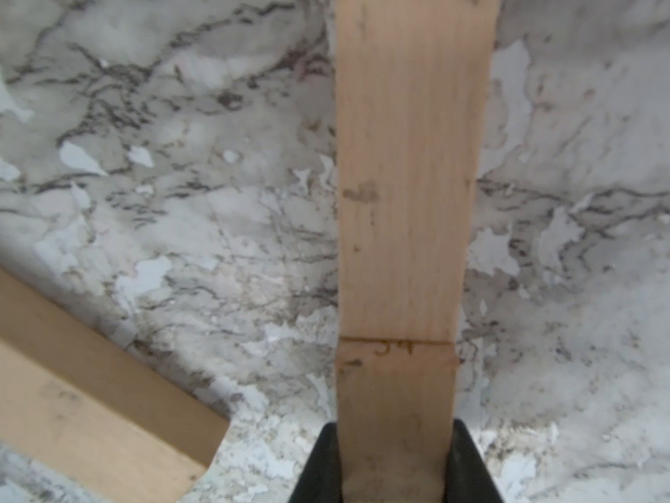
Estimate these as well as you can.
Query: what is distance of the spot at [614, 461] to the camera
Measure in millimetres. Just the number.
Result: 96
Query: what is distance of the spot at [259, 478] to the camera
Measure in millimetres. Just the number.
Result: 118
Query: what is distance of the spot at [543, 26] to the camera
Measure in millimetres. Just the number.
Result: 60
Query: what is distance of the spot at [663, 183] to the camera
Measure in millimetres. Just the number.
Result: 67
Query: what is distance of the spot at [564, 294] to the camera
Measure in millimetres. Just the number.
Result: 79
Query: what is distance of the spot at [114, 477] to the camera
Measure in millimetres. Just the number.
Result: 103
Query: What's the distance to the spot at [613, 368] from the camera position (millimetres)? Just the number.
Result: 85
